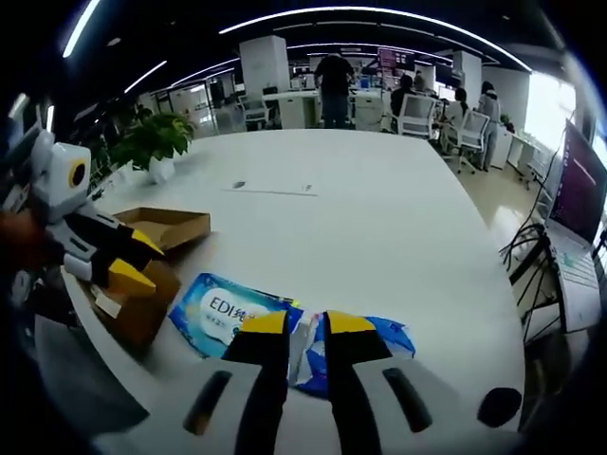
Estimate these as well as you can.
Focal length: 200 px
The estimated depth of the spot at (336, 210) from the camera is forty-four centimetres.
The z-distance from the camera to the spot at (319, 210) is forty-four centimetres.
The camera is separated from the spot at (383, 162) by sixty-one centimetres.
